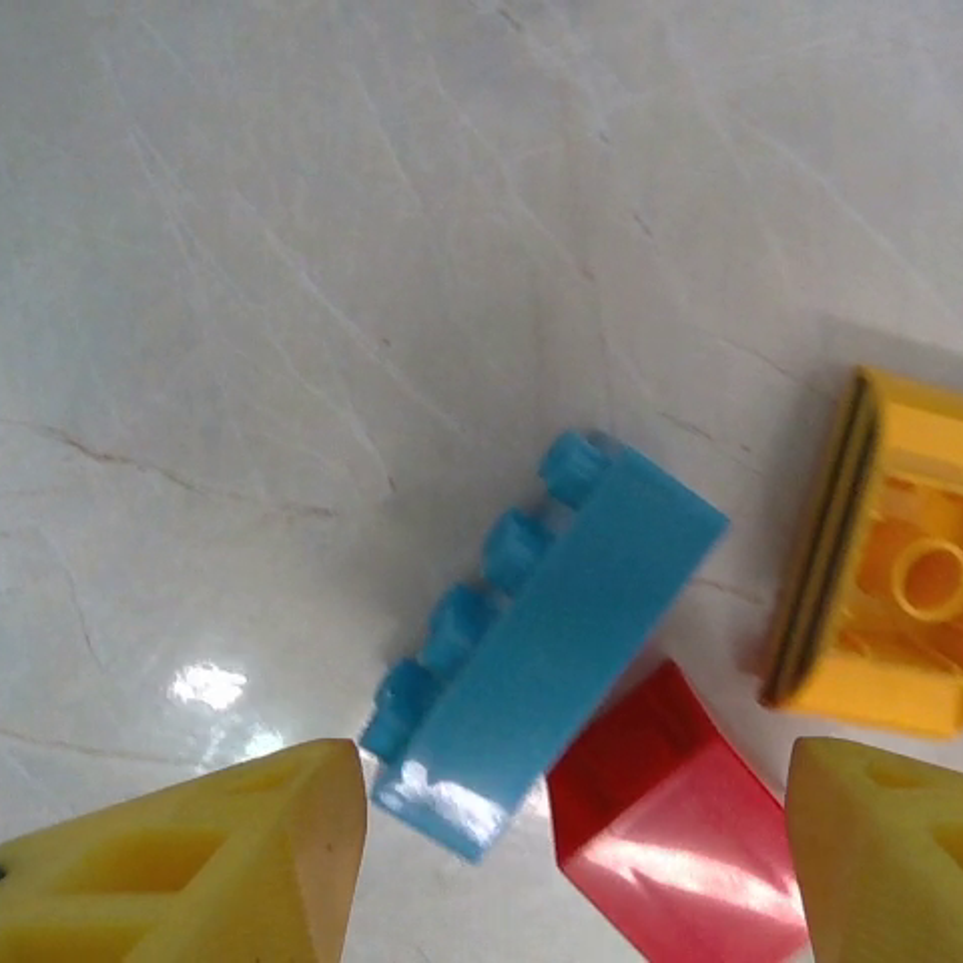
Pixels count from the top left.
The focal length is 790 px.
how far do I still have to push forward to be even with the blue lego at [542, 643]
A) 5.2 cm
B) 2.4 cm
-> B)
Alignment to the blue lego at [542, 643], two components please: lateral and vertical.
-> left 0.4 cm, up 0.2 cm
